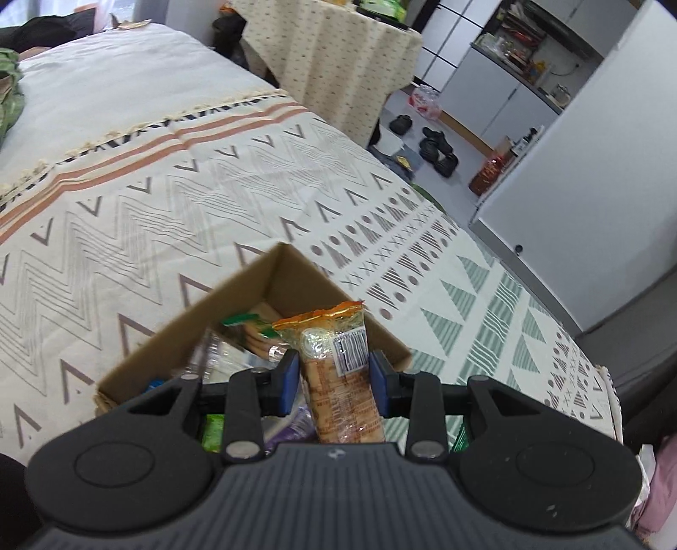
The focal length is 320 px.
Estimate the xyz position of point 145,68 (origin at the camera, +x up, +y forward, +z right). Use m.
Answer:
(0.513, 0.523, -0.457)

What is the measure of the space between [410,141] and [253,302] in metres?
1.788

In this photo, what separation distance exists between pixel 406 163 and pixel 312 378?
5.295 feet

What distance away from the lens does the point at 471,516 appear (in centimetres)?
3.9

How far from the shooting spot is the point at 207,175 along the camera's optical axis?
1.357 feet

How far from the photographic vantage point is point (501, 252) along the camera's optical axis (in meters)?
1.404

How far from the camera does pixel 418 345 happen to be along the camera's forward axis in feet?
1.253

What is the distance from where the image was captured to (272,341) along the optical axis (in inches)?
9.99

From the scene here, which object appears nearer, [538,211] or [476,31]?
[538,211]

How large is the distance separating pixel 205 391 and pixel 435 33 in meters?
3.321

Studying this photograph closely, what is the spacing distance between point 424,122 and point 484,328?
206.0 centimetres

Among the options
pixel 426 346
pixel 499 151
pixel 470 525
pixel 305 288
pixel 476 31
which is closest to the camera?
pixel 470 525

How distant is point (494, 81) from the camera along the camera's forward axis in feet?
5.969

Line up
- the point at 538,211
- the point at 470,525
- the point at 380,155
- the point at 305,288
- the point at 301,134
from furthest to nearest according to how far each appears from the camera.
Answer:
1. the point at 380,155
2. the point at 538,211
3. the point at 301,134
4. the point at 305,288
5. the point at 470,525

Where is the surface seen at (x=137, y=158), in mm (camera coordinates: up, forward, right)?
(187, 381, -299)

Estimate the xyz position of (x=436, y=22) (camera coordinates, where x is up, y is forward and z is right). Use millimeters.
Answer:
(2445, 2099, 948)

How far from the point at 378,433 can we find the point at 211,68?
0.835m

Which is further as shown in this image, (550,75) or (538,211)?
(550,75)

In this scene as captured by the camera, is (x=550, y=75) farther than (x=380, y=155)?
Yes

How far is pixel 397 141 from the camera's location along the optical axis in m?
1.677

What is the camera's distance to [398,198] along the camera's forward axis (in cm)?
55.7

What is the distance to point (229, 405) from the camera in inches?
3.02

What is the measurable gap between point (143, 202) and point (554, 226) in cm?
157.2
